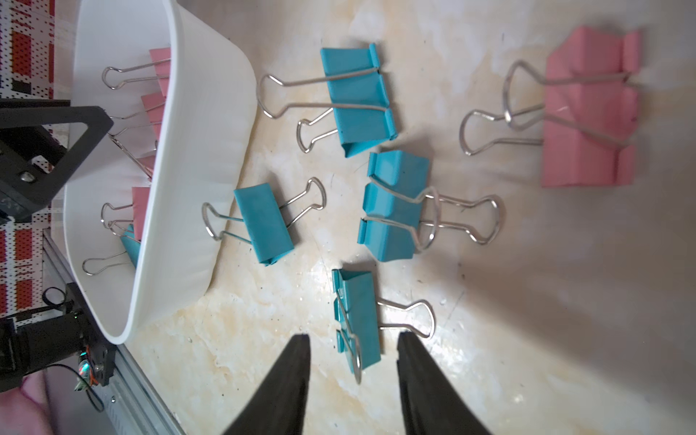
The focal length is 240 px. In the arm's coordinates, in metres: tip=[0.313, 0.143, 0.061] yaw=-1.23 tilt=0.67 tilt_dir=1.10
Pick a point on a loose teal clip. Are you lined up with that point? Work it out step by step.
Loose teal clip: pixel (358, 316)
Going straight down, the gripper lands at: (396, 307)
Error right in the picture ≈ -0.017 m
Error up in the picture ≈ -0.003 m
Picture right, in the arm's axes = (cos(yaw), sin(yaw)) = (cos(-1.23), sin(-1.23)) = (0.334, -0.942)
Picture up, in the arm's axes = (-sin(yaw), cos(yaw)) = (0.942, 0.334)
Move = error right · picture right + error up · picture up = -0.017 · (0.334, -0.942) + (-0.003) · (0.942, 0.334) = (-0.009, 0.015) m
Goal = tip + move = (0.313, 0.143) + (-0.009, 0.015) = (0.304, 0.158) m
Length of the move = √((-0.009)² + 0.015²) = 0.017 m
Lined up (within 0.02 m)? 0.017 < 0.02, so yes
